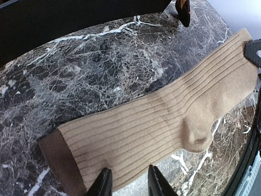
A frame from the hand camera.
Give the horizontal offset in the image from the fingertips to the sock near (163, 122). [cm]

Right 4.0 cm

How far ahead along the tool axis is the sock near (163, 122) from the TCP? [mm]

~72 mm

